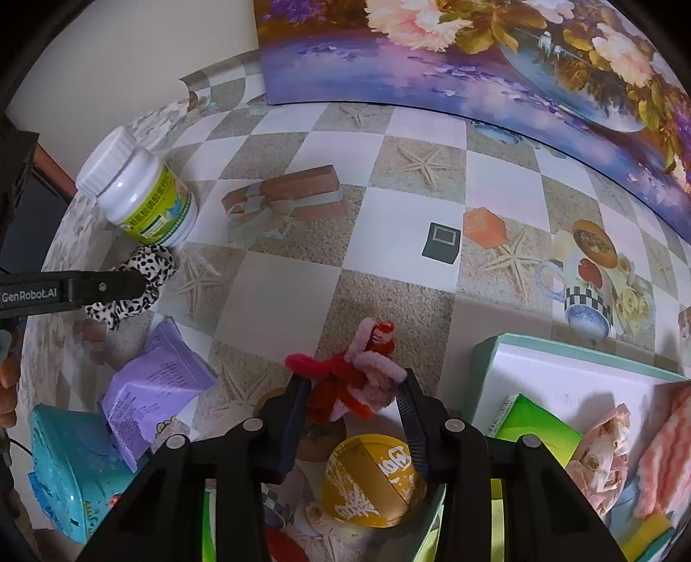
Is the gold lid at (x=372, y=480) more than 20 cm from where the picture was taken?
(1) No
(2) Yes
(1)
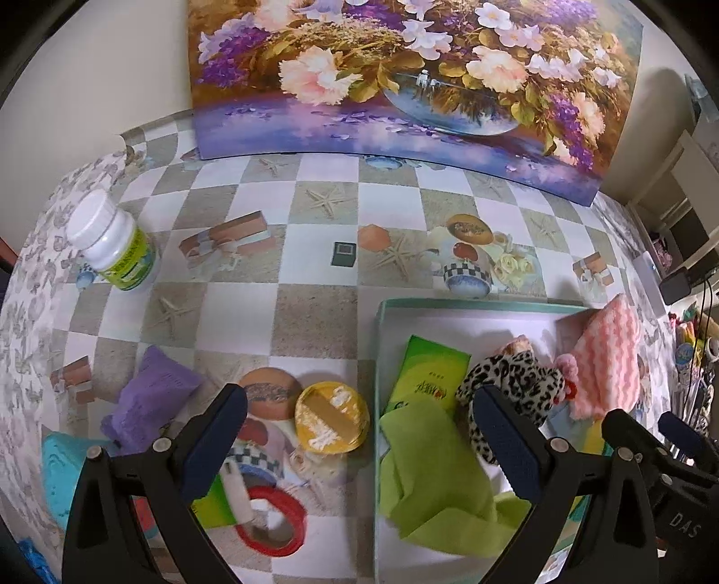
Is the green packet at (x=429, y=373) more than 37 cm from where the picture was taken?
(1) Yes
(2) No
(2)
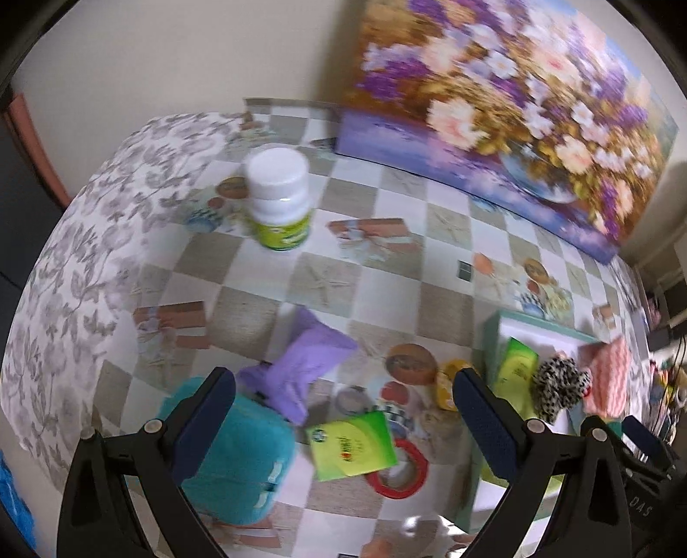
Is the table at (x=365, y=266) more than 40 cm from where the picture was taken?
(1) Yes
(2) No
(2)
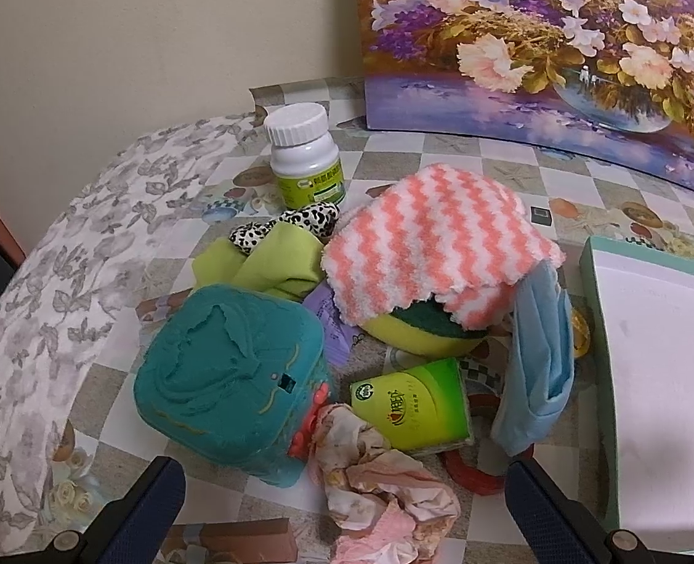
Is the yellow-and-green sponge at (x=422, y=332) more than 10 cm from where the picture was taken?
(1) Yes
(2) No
(1)
